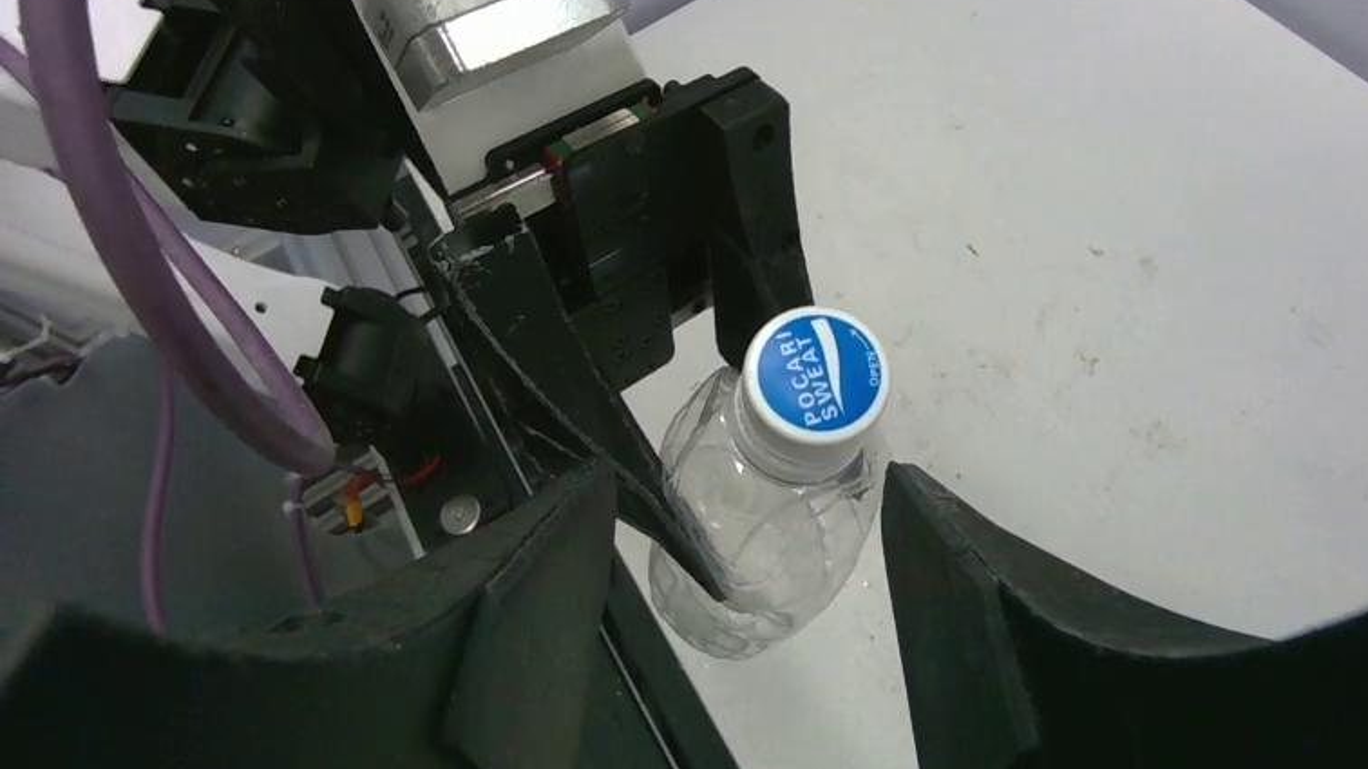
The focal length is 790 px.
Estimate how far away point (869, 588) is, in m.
0.513
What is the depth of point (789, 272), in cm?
22.5
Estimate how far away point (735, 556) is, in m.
0.207
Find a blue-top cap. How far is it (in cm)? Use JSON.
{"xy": [817, 368], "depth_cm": 15.3}
